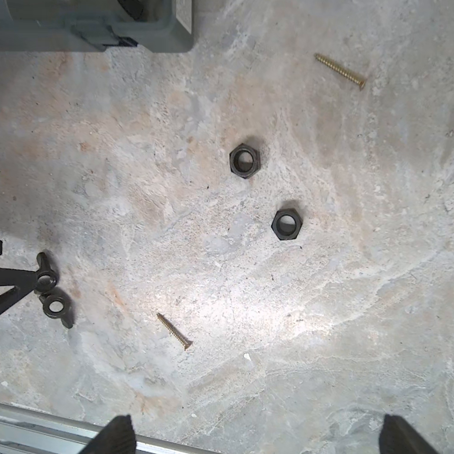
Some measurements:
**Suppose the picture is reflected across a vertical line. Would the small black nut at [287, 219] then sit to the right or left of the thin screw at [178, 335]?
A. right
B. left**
B

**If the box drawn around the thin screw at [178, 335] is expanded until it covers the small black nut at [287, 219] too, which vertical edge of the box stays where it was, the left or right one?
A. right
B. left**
B

